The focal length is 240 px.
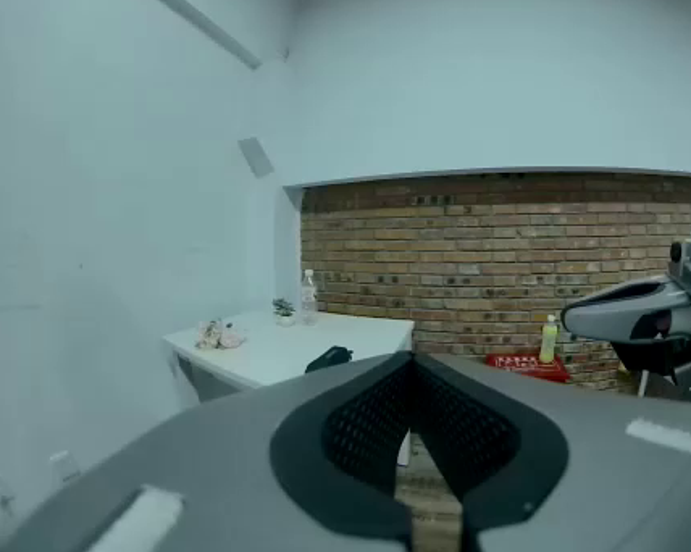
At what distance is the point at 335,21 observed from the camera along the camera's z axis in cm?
106.9

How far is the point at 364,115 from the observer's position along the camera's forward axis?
1.051 m

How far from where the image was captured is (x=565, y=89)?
59.9 centimetres

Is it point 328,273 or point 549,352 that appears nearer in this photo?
point 549,352

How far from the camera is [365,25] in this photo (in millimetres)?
982

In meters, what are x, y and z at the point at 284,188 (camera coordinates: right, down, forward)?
(-0.351, -0.479, 1.326)

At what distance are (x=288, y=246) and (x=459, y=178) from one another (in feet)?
3.238

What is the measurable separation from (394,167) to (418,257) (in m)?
0.456

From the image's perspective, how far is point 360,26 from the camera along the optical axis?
1.001 m

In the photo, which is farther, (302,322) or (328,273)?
(328,273)

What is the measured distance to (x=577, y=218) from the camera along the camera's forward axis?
2.556 ft

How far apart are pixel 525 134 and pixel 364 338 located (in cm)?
107.2

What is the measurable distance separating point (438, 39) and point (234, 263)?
5.109 feet

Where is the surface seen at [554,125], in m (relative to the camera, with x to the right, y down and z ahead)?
(0.867, -0.639, 0.663)

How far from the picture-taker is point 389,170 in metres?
1.029

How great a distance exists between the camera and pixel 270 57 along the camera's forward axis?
3.711ft

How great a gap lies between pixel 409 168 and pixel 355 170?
0.867 feet

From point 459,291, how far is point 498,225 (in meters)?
0.373

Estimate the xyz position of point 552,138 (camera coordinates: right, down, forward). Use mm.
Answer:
(853, -575, 678)

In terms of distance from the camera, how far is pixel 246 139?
1132 mm

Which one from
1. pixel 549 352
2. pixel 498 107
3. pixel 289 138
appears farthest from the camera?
pixel 289 138

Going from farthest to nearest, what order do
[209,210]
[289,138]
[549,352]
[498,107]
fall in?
1. [289,138]
2. [209,210]
3. [549,352]
4. [498,107]
